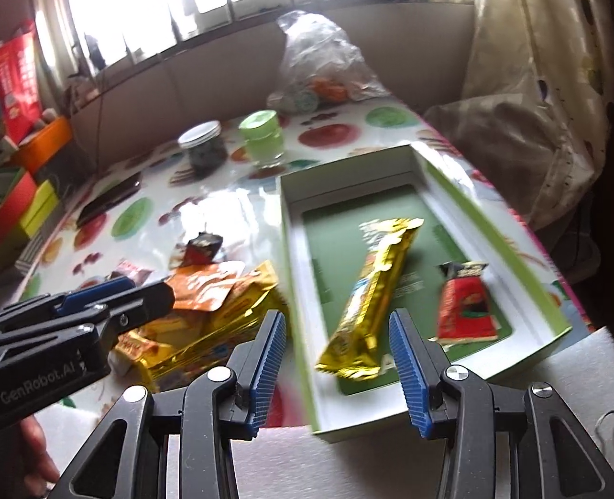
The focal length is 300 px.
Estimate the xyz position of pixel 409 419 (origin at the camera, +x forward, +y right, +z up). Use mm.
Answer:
(127, 51, -89)

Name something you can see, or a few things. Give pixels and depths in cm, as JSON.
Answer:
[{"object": "small red packet", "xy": [467, 305], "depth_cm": 16.5}, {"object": "green-and-white box", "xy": [486, 240], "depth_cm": 18.8}, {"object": "small red-black packet", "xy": [202, 248], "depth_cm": 25.5}, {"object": "curtain", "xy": [551, 59], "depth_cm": 31.3}, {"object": "orange packet", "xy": [202, 286], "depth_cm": 22.5}, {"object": "long gold bar", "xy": [374, 293], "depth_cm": 18.2}]

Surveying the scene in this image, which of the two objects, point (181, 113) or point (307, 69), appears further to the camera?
point (181, 113)

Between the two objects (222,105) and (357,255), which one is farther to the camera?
(222,105)

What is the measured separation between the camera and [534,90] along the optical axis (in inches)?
16.03

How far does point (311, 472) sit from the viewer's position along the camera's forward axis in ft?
0.429

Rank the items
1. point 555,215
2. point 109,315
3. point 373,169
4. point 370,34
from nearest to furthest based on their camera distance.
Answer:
point 109,315 → point 373,169 → point 555,215 → point 370,34

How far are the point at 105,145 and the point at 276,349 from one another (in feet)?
2.648

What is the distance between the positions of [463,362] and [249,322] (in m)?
0.140

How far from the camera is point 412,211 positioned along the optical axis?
10.14 inches

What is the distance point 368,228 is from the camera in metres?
0.256

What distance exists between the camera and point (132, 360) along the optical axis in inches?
7.67

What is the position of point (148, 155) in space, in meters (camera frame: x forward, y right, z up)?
(0.605, -0.383, 0.219)

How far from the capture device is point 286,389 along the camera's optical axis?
0.177m

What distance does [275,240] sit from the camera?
281 mm

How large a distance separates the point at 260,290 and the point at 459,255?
0.509 feet

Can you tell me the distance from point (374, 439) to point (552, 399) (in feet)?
0.362

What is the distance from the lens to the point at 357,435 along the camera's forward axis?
0.132 meters
